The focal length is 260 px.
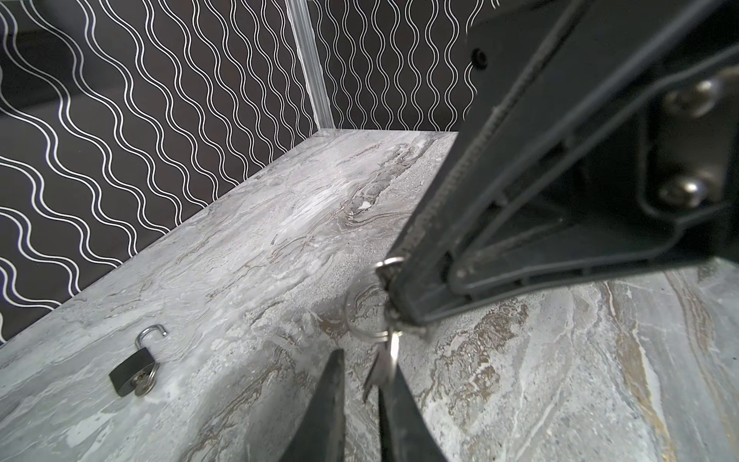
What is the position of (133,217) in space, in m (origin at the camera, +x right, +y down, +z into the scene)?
(-0.393, 0.003, 0.442)

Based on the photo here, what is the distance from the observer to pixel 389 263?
64mm

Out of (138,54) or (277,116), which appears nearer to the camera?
(138,54)

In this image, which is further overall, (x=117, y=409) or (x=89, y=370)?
(x=89, y=370)

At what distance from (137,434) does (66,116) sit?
16.16 inches

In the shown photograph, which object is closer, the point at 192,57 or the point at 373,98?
the point at 192,57

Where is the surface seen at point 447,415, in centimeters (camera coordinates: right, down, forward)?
(6.1, 13.4, 18.5)

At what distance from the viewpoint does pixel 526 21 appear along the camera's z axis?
6.8 centimetres

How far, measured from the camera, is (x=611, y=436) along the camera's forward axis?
0.536 feet

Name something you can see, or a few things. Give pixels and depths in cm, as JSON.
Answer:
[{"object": "key", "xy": [383, 365], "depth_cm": 8.2}]

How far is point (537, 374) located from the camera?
7.70 inches

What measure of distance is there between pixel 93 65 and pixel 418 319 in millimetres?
567

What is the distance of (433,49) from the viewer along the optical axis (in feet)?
1.807

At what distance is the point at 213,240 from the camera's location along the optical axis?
408mm

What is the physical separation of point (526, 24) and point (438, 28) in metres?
0.564

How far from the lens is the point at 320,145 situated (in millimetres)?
653

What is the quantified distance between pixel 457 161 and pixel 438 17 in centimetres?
59.2

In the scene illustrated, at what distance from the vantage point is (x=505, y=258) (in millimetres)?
68
